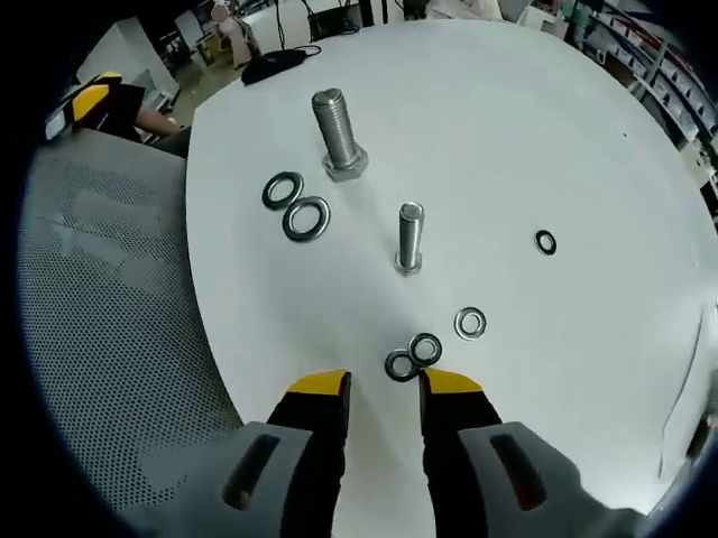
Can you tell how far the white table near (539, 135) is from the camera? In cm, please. 17.0 cm.
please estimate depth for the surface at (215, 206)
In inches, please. 7.0 in.
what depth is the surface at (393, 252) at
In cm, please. 14.7 cm.
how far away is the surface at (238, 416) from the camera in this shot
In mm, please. 131 mm.
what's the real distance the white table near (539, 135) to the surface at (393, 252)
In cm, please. 20.1 cm.
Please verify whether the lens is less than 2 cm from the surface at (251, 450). No.
